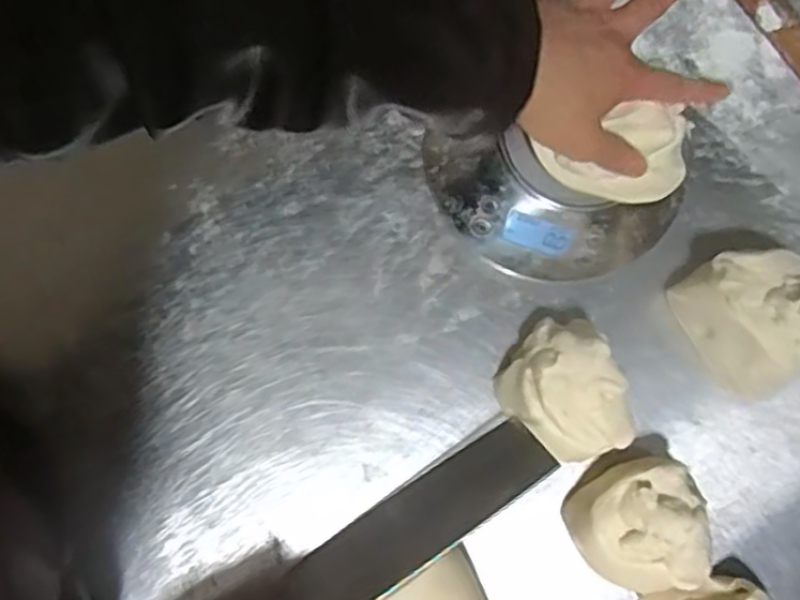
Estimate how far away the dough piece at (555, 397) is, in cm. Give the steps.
Endpoints: (564, 312), (564, 464)
Physical size ≈ 10.4 cm
Size in the image = 464 - 312 = 152 px
Focal length ≈ 740 px
Depth = focal length * physical size / size in the image = 740 * 10.4 / 152 = 50.6 cm
